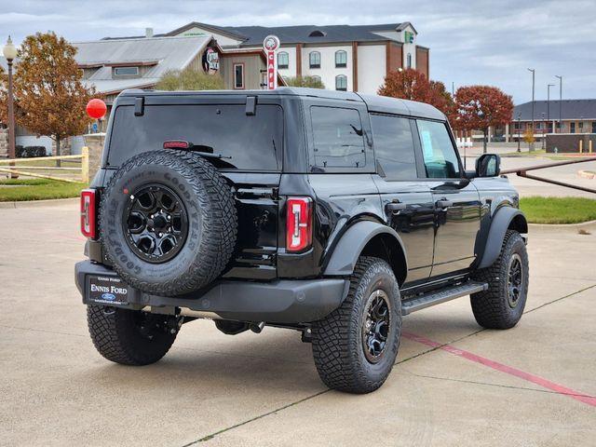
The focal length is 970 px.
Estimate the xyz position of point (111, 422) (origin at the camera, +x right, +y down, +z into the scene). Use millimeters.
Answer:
(-1094, 1164, 5652)

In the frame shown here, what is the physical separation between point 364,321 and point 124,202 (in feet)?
5.65

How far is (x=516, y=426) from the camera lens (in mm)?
5617

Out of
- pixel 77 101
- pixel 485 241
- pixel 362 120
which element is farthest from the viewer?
pixel 77 101

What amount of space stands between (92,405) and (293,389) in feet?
4.38

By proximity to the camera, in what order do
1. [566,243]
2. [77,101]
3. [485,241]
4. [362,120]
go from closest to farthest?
[362,120]
[485,241]
[566,243]
[77,101]

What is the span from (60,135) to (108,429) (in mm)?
49509

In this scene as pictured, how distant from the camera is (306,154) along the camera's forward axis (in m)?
6.15

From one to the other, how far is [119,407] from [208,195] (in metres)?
1.45

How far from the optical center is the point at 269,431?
215 inches

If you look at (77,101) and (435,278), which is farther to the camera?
(77,101)

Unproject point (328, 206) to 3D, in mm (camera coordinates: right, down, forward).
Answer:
(191, -109, 6086)

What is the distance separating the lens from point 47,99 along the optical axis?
51.7m

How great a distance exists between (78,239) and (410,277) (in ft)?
31.8

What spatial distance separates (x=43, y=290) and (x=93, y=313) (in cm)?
398

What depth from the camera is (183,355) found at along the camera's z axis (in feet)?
24.9

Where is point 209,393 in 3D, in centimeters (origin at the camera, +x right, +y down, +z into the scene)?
(-58, 112, 635)

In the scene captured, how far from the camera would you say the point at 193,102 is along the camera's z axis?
6461mm

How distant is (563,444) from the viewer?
5.26 meters

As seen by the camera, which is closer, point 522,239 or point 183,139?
point 183,139

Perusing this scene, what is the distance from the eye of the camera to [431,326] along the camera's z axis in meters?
8.96

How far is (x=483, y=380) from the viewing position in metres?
6.75

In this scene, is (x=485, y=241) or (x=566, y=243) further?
(x=566, y=243)
